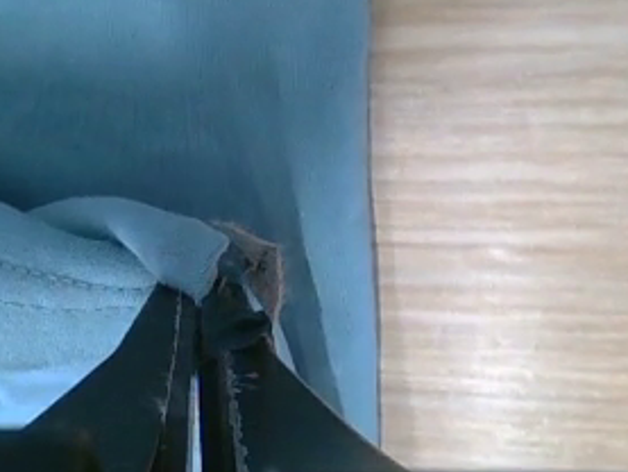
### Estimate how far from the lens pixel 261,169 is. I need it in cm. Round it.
18 centimetres

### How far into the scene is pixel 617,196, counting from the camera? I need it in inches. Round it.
7 inches

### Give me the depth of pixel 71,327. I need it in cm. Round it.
17 centimetres

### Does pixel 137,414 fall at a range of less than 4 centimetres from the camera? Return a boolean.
false

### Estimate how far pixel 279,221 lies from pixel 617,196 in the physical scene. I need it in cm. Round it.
6 centimetres

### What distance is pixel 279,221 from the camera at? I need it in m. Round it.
0.18 metres

